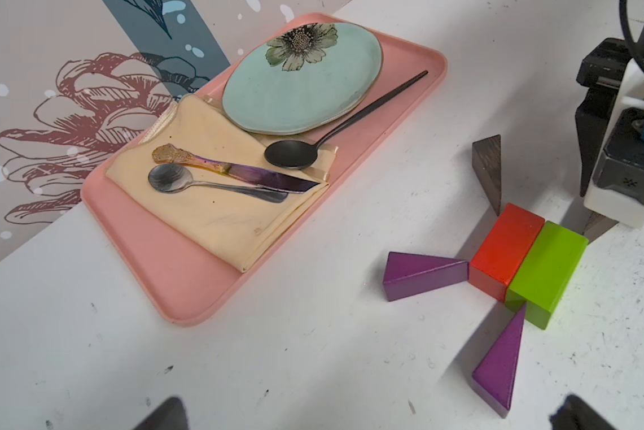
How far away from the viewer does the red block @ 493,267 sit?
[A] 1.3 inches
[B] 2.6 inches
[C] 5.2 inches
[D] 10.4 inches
D
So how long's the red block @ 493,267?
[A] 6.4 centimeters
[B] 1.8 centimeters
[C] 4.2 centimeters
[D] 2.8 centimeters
A
